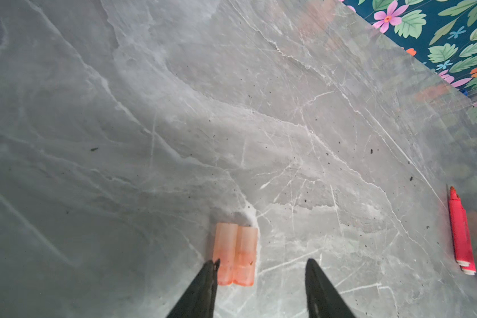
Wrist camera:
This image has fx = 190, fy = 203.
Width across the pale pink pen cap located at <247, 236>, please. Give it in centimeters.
1.5
